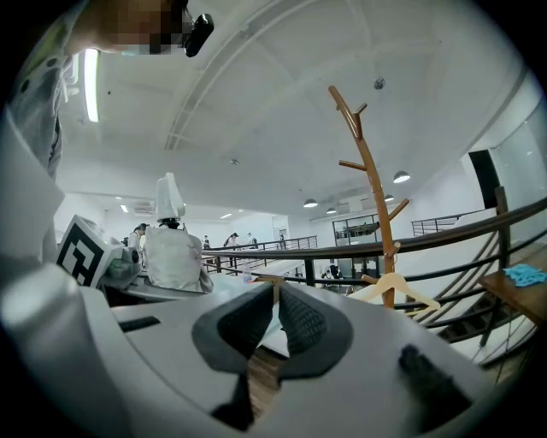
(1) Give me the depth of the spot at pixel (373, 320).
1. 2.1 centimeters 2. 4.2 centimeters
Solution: 2.
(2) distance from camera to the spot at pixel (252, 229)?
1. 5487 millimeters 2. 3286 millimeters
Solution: 1.
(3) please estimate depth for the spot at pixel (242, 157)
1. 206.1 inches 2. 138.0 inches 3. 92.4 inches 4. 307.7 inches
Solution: 2.
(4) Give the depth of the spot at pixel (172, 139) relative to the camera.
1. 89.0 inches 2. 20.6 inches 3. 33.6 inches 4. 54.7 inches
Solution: 1.
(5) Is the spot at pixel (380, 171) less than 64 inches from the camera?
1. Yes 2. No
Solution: 2.
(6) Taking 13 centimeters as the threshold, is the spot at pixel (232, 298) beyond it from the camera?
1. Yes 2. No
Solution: 2.
